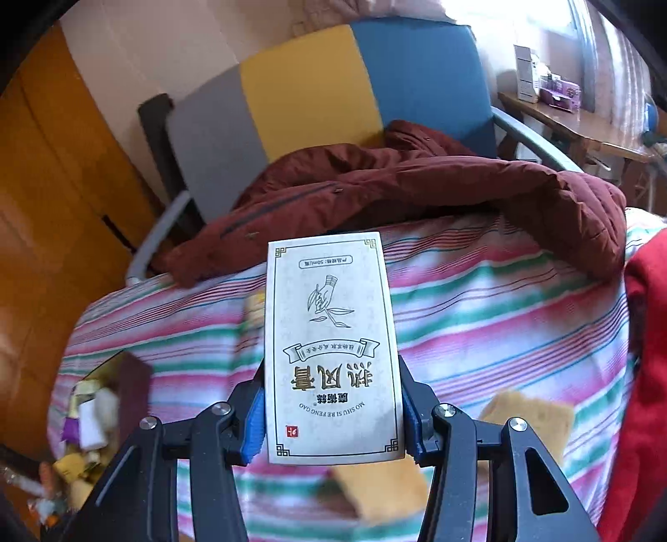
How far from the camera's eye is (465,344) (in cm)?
21.2

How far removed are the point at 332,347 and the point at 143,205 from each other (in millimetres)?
1525

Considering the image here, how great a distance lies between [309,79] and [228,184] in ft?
1.54

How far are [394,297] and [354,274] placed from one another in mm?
170

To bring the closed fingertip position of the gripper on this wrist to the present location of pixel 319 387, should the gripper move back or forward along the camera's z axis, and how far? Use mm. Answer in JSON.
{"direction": "back", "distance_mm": 40}

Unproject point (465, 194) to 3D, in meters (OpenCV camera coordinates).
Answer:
(0.154, -0.114, 0.254)

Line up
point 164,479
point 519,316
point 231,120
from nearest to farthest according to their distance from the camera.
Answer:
point 164,479 < point 519,316 < point 231,120

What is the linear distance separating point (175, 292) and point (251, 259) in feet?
0.61

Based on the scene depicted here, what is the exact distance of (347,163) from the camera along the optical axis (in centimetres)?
39.3

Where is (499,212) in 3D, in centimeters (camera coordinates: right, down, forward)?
(22.2, -10.7, 27.7)

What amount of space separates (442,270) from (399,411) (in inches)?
8.58

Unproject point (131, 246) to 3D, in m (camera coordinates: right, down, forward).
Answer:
(-1.026, -0.236, 0.996)

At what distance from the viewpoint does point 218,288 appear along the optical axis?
1.153ft

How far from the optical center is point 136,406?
241mm

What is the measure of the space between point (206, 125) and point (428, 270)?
2.910 ft

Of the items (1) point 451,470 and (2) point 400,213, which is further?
(2) point 400,213

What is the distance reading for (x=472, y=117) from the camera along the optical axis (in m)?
0.56

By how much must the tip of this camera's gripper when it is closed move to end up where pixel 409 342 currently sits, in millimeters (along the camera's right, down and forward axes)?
(72, 10, 102)

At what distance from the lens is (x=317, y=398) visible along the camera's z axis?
88mm

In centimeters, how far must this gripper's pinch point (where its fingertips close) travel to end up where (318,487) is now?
13.3

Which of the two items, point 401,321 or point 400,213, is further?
point 400,213

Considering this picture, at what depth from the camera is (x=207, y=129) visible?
0.69 meters

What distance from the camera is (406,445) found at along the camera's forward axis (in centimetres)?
7.7

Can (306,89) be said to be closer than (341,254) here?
No

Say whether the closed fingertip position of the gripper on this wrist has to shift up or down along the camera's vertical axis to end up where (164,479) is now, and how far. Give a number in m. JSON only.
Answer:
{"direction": "down", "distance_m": 0.018}

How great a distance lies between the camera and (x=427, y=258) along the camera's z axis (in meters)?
0.28

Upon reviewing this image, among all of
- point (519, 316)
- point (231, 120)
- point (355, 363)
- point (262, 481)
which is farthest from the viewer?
point (231, 120)
